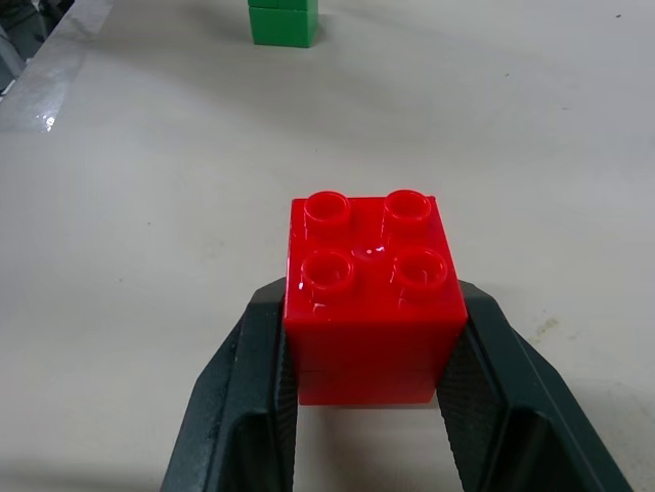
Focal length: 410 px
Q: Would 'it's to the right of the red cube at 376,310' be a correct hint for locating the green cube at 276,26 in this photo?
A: No.
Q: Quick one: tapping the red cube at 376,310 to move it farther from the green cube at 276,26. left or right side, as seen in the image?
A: Left.
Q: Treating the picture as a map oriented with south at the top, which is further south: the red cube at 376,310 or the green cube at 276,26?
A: The green cube.
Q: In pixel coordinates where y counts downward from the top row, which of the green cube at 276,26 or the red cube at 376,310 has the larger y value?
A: The red cube.
